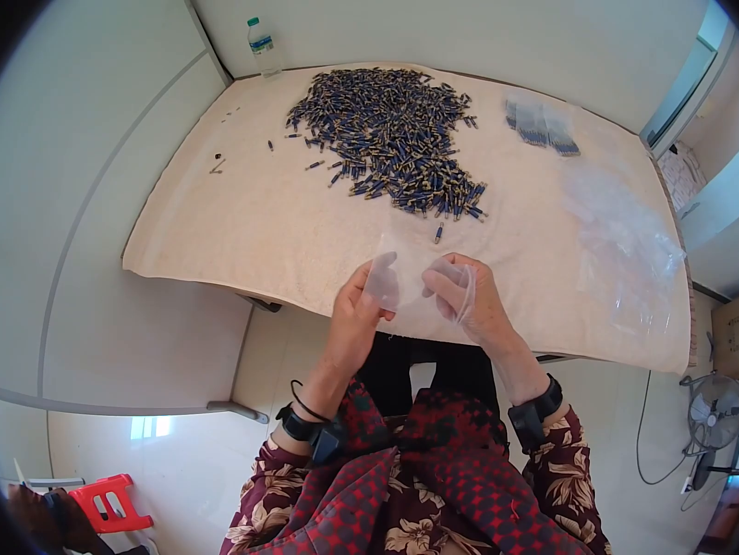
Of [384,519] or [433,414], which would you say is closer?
[384,519]

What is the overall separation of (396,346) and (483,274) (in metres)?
0.398

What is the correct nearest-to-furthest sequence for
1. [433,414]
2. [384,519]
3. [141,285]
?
[384,519], [433,414], [141,285]

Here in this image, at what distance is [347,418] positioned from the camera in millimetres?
499

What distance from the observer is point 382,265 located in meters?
0.313

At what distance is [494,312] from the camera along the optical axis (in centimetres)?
28.6

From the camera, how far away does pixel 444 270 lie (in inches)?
12.33

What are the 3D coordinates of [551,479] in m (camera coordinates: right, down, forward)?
(0.214, 0.241, 0.220)

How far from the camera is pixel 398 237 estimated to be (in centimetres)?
43.2

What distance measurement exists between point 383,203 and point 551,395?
0.383 m

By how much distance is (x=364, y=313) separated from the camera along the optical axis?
26.9cm

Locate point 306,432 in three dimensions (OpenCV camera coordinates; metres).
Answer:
(-0.083, 0.198, 0.319)

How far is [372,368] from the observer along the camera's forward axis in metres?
0.659

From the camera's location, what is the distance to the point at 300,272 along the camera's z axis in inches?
17.02

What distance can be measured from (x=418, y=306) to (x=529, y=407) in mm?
201

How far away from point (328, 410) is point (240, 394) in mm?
1007

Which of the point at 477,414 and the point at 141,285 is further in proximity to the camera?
the point at 141,285

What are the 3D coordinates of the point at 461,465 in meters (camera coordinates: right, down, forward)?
(0.112, 0.234, 0.284)

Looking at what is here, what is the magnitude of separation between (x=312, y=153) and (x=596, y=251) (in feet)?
1.864

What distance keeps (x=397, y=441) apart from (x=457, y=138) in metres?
0.571

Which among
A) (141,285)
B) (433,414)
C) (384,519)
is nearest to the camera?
(384,519)

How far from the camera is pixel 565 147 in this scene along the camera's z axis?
18.71 inches
